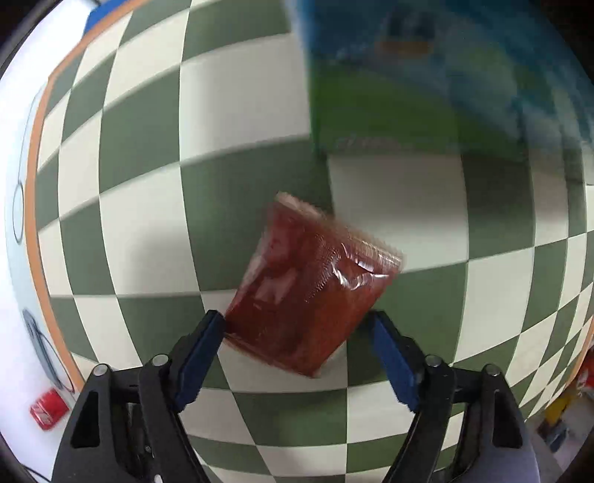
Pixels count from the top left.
The camera sees pixel (381, 350) at a depth of 89 mm.
Of pixel (191, 413) and pixel (280, 132), the lower depth value goes to pixel (280, 132).
Checking pixel (251, 284) against pixel (237, 429), the farther from the camera turns out to be pixel (237, 429).
From where the picture was taken, pixel (303, 239) is about 94 mm away.
Pixel (203, 343) appears at a camera distance of 80 mm.
The distance separating pixel (191, 413) and pixel (280, 132) is roughly 210 mm.
